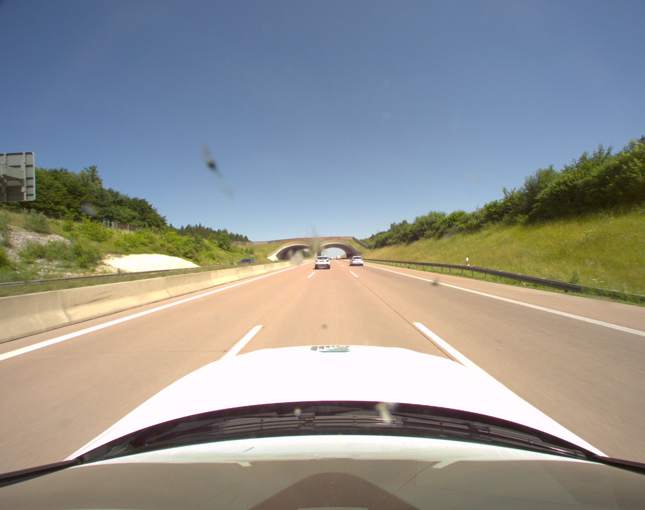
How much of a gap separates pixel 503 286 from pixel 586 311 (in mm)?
5019

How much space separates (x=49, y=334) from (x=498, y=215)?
38.1 meters

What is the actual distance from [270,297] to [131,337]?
14.6ft

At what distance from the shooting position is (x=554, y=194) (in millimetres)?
22019

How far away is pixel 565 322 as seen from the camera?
16.9 feet

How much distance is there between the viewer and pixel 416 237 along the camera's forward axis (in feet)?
185

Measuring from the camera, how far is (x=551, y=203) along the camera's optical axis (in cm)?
2213

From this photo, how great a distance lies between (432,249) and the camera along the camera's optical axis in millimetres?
37515

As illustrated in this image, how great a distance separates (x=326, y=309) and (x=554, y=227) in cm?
2136

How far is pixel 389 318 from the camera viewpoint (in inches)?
224

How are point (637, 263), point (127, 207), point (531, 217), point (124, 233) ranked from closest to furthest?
point (637, 263) < point (531, 217) < point (124, 233) < point (127, 207)

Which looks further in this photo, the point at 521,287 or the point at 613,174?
the point at 613,174

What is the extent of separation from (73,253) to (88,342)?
3897 centimetres

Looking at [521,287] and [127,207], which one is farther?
[127,207]

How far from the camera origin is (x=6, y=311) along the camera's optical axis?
15.5ft

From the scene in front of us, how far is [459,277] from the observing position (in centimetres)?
1533

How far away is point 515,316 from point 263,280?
12.8 m

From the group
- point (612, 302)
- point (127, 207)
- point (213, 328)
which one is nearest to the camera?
point (213, 328)

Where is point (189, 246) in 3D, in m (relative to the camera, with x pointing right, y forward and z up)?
(-35.96, 63.33, 1.72)

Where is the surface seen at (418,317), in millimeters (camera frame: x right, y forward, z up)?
(2216, 5846, -1522)

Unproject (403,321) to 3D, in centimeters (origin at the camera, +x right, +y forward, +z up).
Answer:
(172, 546, -151)

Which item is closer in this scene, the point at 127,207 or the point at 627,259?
the point at 627,259

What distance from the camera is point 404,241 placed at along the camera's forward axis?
206 ft
